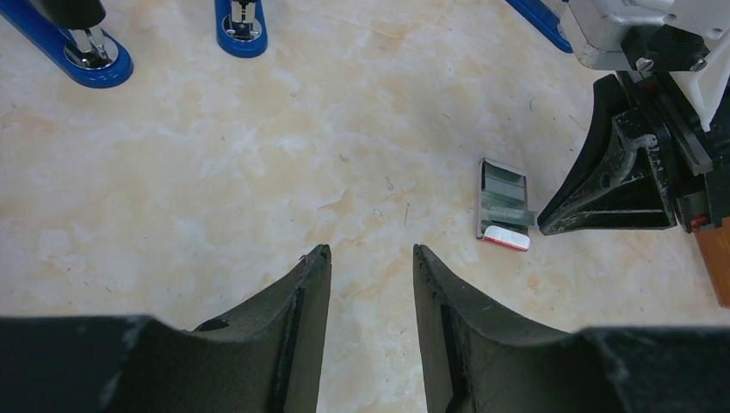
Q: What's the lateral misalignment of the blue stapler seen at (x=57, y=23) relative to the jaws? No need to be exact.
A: Best guess: 17 cm to the left.
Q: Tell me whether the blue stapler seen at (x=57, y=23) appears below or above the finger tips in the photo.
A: The blue stapler seen at (x=57, y=23) appears above the finger tips in the photo.
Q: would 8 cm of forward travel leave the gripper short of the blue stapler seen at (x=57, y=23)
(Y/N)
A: Y
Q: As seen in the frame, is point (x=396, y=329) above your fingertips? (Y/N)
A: N.
